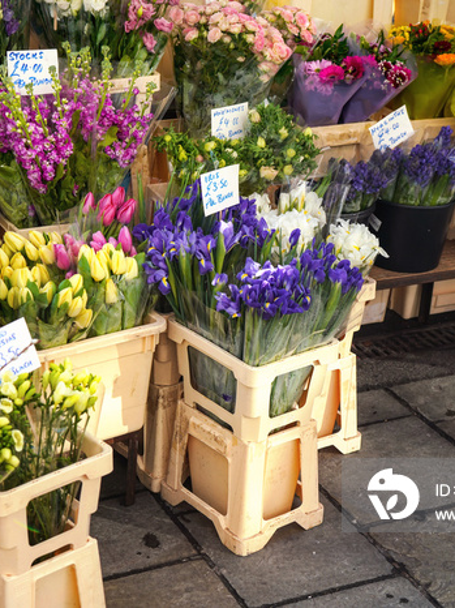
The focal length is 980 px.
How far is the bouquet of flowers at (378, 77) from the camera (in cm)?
338.7
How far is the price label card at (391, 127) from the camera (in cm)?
335.0
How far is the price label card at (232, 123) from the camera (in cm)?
304.1
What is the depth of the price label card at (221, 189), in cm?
269.7
